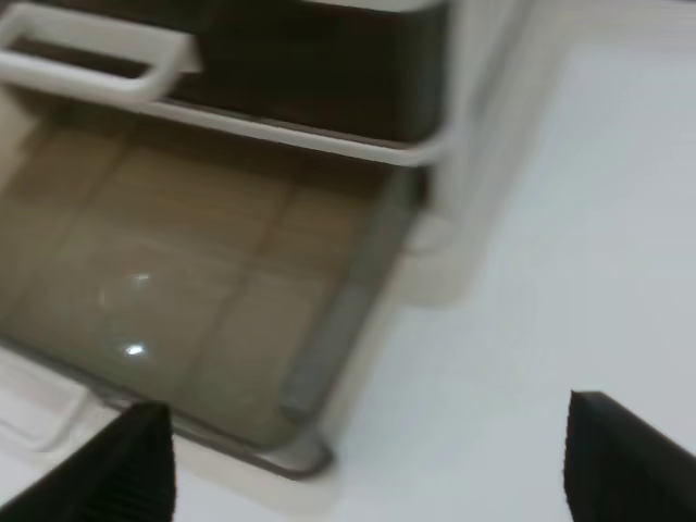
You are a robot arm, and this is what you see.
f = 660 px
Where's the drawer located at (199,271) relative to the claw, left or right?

That's left.

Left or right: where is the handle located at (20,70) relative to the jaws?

Left, judging by the image.

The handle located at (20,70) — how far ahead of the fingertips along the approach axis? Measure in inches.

Approx. 11.6 in.

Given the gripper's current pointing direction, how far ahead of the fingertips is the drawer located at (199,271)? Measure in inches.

Estimated 10.5 in.

